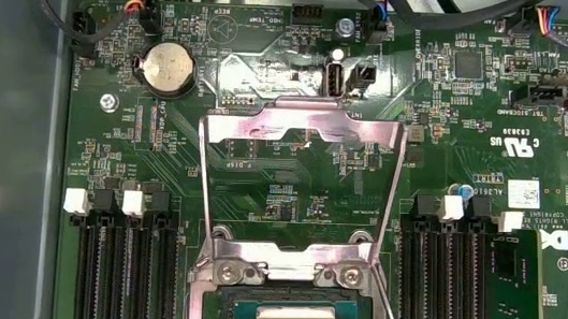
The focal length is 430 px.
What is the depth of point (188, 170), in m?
0.169
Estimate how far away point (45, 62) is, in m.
0.157
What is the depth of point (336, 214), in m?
0.169
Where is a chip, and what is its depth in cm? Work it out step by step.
Pixel: (467, 61)
Edges: (454, 65), (481, 65)
Span in the image = 481 - 454 = 27 px
Real span ~ 1.1 cm
Distance = focal length * real span / span in the image = 430 * 1.1 / 27 = 17.5 cm
